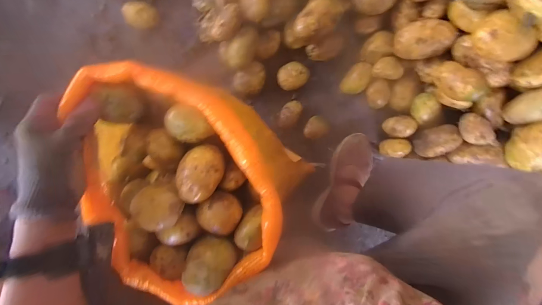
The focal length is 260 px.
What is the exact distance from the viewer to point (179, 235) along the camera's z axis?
35.9cm

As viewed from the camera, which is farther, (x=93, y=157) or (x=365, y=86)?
(x=365, y=86)

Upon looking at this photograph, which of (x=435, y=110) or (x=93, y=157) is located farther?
(x=435, y=110)

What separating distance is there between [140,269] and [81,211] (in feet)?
0.353

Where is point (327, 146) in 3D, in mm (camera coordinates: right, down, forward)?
(151, -15, 693)

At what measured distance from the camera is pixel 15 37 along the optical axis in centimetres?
71.7

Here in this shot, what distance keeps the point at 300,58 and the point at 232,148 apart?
0.488m

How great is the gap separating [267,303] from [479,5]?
57.6 centimetres

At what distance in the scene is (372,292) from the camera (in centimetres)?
24.4

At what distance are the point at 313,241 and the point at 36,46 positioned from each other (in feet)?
3.123

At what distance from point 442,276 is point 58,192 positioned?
485 millimetres

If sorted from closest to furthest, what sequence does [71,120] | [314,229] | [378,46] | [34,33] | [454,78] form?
[71,120]
[454,78]
[378,46]
[314,229]
[34,33]

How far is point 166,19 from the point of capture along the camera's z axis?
0.674 m

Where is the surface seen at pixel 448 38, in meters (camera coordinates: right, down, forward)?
(0.352, -0.227, 0.514)

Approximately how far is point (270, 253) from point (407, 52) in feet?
1.668

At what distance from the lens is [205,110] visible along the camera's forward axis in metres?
0.300

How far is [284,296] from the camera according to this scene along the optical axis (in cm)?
30.1

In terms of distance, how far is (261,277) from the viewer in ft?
1.097

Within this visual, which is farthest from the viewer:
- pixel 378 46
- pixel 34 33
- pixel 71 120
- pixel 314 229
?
pixel 34 33

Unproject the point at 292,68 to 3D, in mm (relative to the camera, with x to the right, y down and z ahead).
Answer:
(52, -201, 616)

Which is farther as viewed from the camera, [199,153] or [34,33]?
[34,33]

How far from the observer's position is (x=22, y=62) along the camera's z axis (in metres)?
0.745

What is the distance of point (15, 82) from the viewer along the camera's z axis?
2.463 ft
